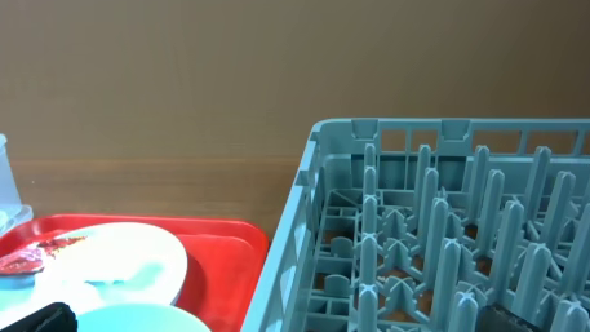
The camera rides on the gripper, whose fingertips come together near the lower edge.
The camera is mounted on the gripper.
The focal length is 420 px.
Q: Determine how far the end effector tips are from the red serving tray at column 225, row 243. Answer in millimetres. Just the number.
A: 358
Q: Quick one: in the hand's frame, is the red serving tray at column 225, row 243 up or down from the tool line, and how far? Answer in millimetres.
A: down 185
